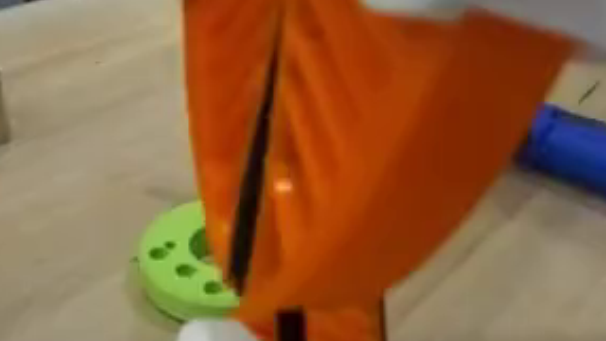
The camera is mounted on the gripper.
pixel column 232, row 229 vs pixel column 581, row 178 nearer camera:
Pixel column 232, row 229.
pixel column 545, row 32 vs pixel column 253, row 134 nearer camera:
Pixel column 545, row 32.
pixel column 316, row 30 vs pixel column 15, row 274 nearer camera:
Pixel column 316, row 30.
